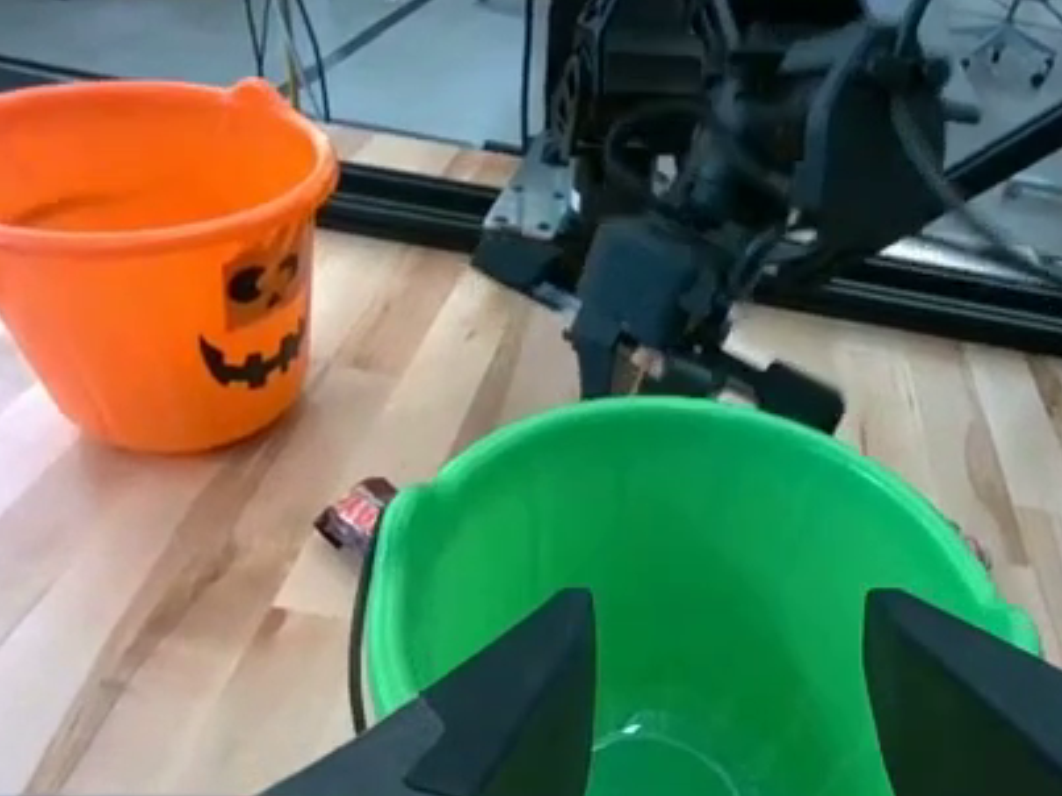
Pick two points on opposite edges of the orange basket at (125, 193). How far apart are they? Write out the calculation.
Actual size ≈ 17.5 cm
Opposite edges: (107, 82), (113, 443)
Size in pixels = √((113 − 107)² + (443 − 82)²) = 361 px
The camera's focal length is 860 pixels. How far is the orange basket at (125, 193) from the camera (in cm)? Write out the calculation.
Depth = focal length × actual size ÷ size in pixels = 860 × 17.5 ÷ 361 = 41.7 cm
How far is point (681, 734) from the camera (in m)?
0.327
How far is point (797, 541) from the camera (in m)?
0.292
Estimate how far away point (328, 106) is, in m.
2.875
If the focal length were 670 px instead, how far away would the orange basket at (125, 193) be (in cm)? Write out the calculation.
Depth = focal length × actual size ÷ size in pixels = 670 × 17.5 ÷ 361 = 32.5 cm
